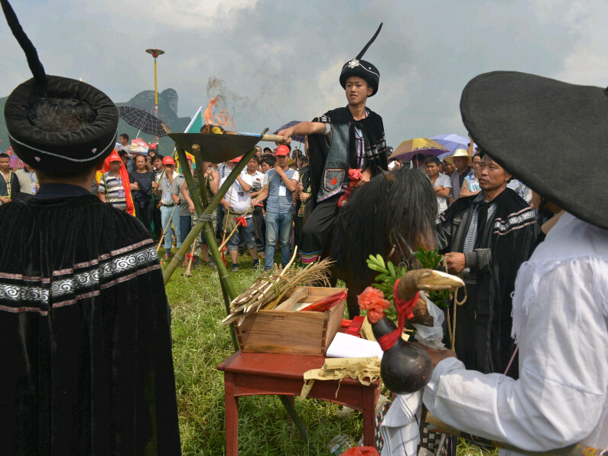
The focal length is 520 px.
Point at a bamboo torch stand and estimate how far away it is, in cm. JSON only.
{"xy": [217, 254], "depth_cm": 211.6}
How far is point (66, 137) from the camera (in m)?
1.40
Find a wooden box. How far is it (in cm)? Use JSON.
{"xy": [292, 325], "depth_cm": 189.1}
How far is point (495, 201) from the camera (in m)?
2.67
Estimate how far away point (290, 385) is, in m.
1.78
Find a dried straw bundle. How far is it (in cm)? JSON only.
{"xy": [277, 288], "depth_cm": 204.3}
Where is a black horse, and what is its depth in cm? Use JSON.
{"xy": [381, 228], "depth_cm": 261.2}
